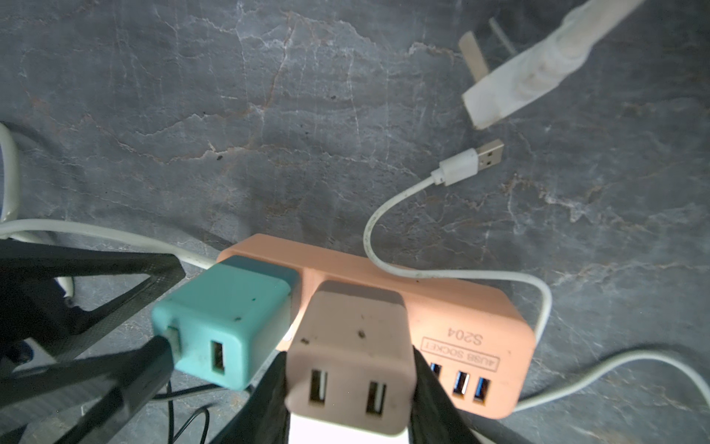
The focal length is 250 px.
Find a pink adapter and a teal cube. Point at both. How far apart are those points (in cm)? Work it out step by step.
Pink adapter: at (353, 346), depth ≈ 7.6 cm
Teal cube: at (226, 319), depth ≈ 8.8 cm
Gap across the image ≈ 4.5 cm
Depth gap = 8.8 − 7.6 = 1.2 cm
Straight-line distance = √(gap across the image² + depth gap²) = √(4.5² + 1.2²) = 4.7 cm
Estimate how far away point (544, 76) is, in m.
0.072
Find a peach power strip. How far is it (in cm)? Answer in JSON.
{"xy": [460, 319], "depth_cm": 10.6}
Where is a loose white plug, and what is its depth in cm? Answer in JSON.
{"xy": [496, 88], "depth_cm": 8.9}
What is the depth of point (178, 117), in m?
0.160
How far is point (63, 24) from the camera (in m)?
0.168
